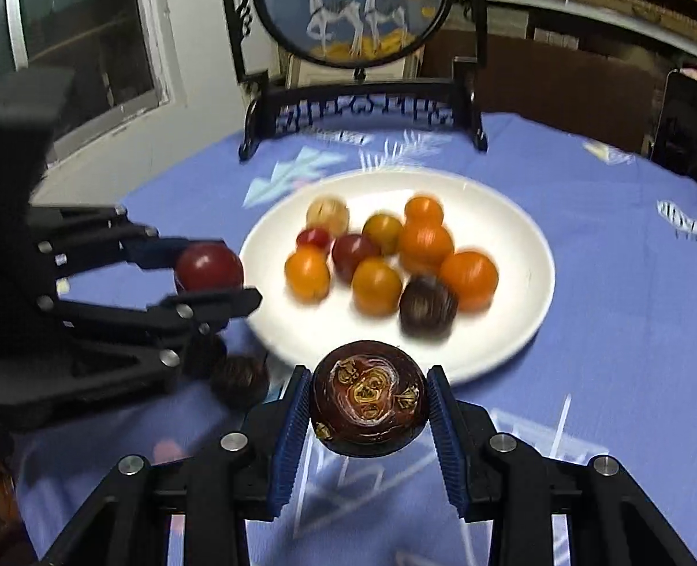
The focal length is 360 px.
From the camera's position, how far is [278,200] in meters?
0.412

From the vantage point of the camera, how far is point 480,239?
12.16 inches

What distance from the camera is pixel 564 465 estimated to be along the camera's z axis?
0.222 ft

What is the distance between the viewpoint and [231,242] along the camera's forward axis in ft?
1.186

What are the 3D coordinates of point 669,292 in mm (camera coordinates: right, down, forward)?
(305, 8, 236)

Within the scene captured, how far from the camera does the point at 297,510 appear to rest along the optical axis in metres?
0.169

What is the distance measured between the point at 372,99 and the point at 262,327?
444 millimetres

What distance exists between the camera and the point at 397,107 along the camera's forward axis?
525 millimetres

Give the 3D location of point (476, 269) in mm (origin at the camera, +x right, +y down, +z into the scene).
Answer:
(88, -10, 235)

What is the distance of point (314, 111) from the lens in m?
0.540

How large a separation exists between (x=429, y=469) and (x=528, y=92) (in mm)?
1194

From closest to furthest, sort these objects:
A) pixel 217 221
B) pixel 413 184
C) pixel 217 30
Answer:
pixel 413 184, pixel 217 221, pixel 217 30

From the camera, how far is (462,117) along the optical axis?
1.719 feet

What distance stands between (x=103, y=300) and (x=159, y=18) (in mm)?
1299

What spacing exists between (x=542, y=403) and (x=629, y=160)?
1.718ft

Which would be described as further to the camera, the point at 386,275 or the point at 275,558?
the point at 386,275

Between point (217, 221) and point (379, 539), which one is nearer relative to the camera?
point (379, 539)

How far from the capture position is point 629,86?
2.293 ft

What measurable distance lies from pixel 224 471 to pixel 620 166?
634 mm

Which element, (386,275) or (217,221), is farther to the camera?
(217,221)

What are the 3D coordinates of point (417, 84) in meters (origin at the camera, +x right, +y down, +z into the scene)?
(0.104, -0.314, 0.492)

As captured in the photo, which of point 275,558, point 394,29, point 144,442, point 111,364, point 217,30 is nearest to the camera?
point 111,364

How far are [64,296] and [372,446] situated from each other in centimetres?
41.6
